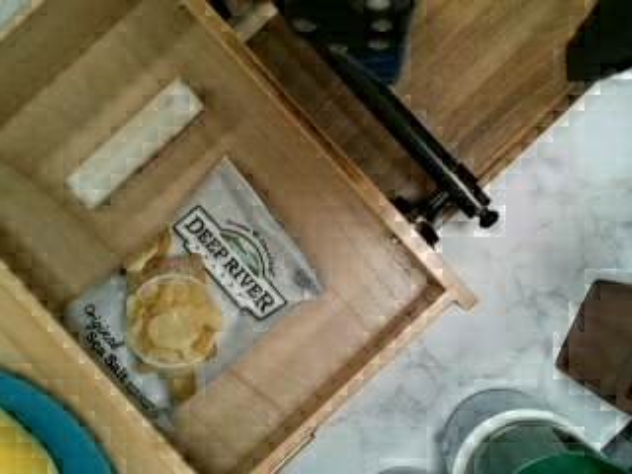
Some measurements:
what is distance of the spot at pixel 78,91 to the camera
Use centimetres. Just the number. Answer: 51.5
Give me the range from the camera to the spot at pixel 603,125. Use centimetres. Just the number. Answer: 49.6
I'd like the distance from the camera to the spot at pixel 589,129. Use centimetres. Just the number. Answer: 49.7
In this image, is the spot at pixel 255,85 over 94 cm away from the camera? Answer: No.
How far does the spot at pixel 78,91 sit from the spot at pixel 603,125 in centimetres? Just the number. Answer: 43.5
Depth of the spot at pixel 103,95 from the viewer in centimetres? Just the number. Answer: 51.2
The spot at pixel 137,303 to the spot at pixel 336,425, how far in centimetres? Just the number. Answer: 19.2
